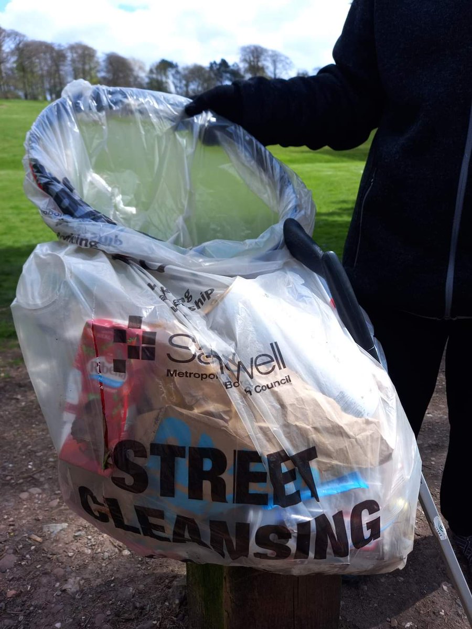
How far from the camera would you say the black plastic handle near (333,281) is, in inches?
45.8in or so.

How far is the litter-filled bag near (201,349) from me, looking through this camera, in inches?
Somewhere near 42.1in.

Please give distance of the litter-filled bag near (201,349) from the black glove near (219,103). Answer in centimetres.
Close to 48.5cm.

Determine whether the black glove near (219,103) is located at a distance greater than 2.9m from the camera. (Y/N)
N.

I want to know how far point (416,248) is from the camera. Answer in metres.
Depth: 1.265m.

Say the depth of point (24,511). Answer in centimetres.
166.5cm.

